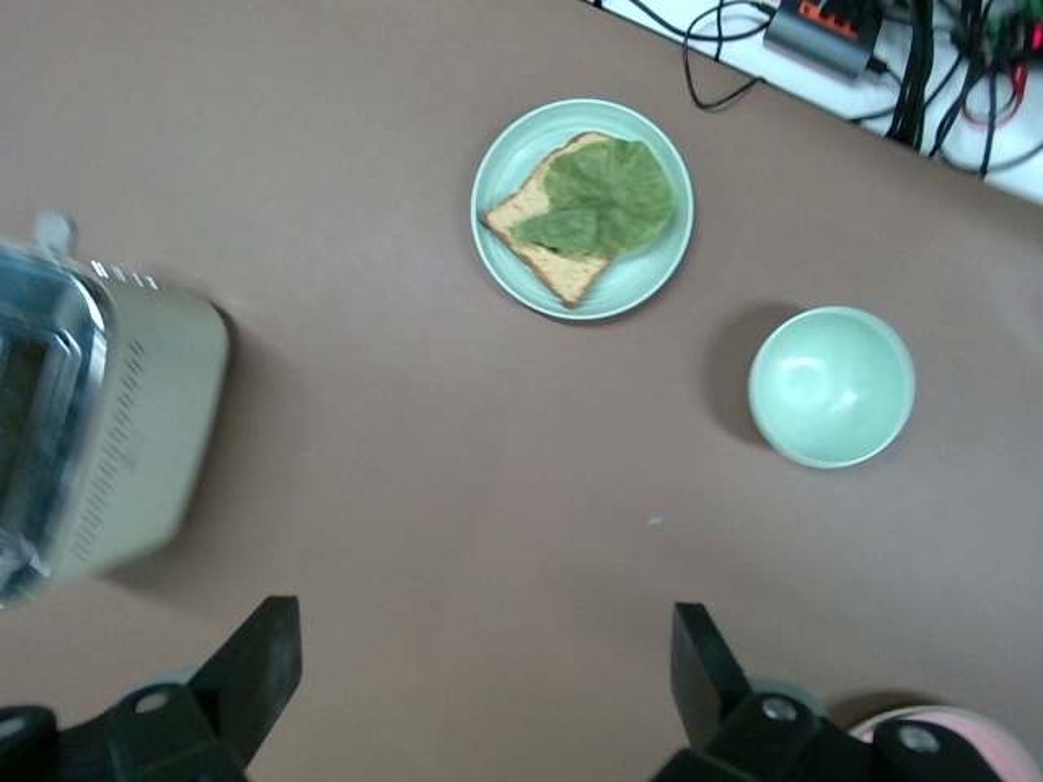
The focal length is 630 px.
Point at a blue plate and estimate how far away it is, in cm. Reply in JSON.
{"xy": [639, 272], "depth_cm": 57.5}
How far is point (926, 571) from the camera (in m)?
0.578
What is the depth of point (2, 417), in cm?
44.5
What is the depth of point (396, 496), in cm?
59.9
